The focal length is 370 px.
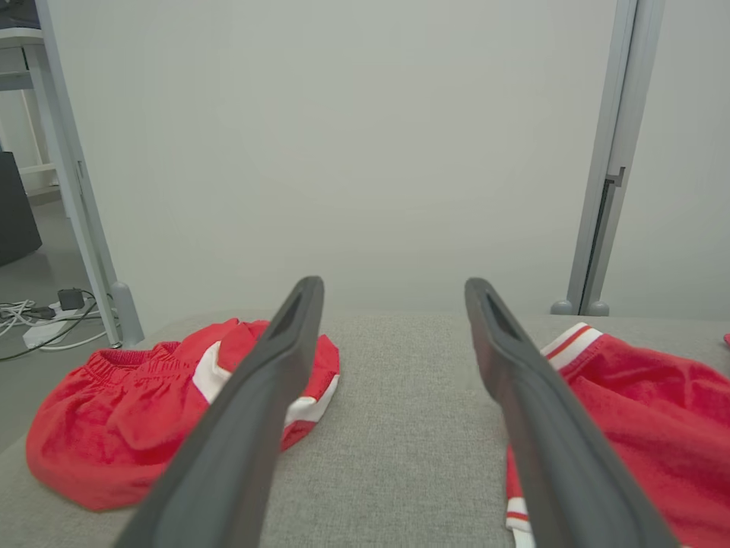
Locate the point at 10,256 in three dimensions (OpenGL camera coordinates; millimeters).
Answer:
(-1477, 72, -1651)

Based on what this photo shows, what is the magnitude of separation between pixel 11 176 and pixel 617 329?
219.5 centimetres

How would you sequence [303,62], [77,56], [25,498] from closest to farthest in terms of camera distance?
[25,498]
[303,62]
[77,56]

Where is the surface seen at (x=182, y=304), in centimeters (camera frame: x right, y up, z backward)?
(-40.3, -6.7, -87.7)

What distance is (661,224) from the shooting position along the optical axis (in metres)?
0.606

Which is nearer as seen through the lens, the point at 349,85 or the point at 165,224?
the point at 349,85

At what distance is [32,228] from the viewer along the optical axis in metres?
1.741

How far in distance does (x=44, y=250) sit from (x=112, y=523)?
81.75 inches

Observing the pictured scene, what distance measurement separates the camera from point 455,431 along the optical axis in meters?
0.271

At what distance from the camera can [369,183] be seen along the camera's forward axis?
0.684 m

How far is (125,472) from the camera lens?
0.240 metres

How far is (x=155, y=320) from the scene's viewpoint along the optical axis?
2.988 ft

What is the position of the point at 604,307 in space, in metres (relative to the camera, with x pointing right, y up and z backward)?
(0.468, -0.067, -0.678)

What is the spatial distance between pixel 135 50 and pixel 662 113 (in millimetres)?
904

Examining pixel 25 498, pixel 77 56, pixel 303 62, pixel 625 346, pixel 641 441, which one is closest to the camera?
pixel 641 441

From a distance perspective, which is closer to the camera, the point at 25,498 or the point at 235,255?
the point at 25,498

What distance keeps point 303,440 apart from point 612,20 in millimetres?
701

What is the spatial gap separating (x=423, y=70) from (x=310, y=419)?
55.7 cm

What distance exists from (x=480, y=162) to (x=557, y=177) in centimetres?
13.8

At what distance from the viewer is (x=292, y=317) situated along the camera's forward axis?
0.305ft

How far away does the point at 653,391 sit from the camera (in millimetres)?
227

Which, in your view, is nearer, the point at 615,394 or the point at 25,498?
the point at 615,394

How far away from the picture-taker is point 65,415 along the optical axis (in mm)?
287
